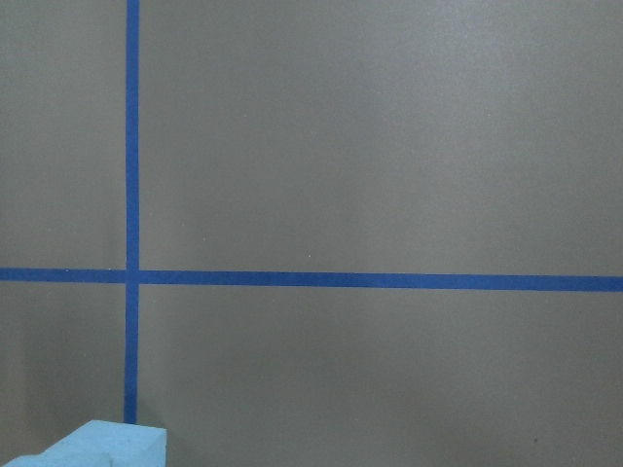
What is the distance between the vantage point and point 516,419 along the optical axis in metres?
0.301

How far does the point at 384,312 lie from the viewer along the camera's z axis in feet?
1.028

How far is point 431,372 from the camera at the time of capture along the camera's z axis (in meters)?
0.309

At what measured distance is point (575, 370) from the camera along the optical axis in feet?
0.974

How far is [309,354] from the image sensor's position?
319mm

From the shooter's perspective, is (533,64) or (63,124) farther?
(63,124)

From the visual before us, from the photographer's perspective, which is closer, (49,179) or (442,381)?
(442,381)

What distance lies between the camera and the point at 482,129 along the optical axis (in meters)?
0.307

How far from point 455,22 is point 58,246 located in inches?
13.14

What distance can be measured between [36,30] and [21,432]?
1.027 ft

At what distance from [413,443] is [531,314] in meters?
0.119

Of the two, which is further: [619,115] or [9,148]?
[9,148]

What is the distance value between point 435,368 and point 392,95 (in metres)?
0.191

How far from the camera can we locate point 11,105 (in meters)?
0.351

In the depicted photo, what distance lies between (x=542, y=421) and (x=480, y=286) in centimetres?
9.8

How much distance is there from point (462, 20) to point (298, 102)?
0.126m

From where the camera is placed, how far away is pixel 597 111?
298 millimetres

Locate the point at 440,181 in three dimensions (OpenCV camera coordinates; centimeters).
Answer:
(8.9, -3.5, 31.0)

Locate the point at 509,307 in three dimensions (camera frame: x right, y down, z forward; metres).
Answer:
(0.134, 0.051, 0.303)

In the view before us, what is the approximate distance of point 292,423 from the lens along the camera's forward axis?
1.049ft

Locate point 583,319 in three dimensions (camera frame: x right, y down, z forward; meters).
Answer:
(0.180, 0.058, 0.297)
